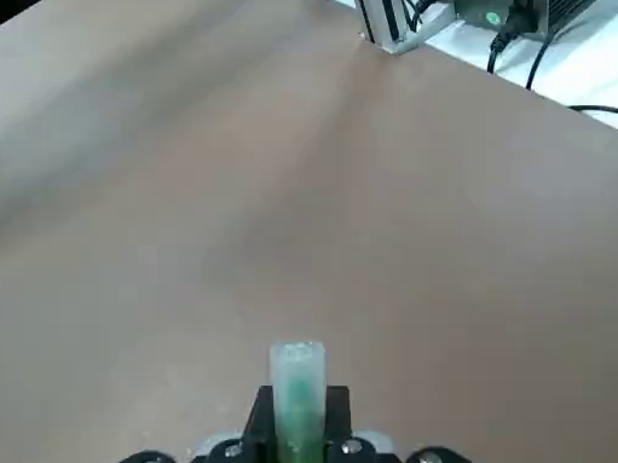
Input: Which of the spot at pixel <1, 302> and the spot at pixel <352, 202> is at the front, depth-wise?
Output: spot at pixel <352, 202>
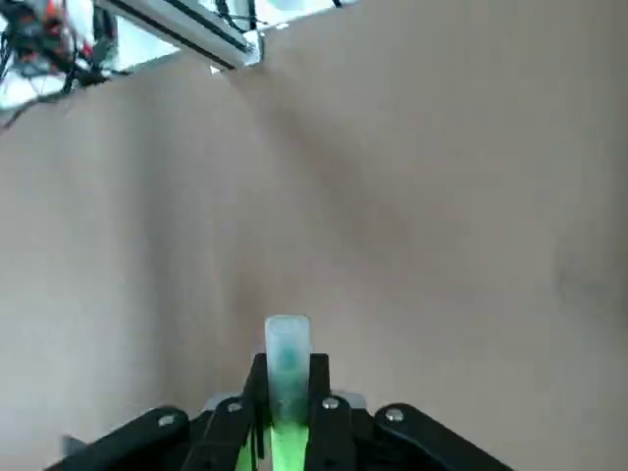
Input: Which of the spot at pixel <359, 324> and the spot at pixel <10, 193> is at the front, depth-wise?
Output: spot at pixel <359, 324>
